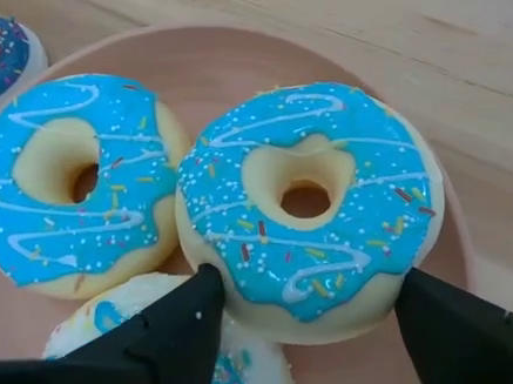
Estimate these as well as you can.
- width across the big donut seen at (314, 269): 7 centimetres
- the big donut seen at (314, 269) z distance from camera: 9 centimetres
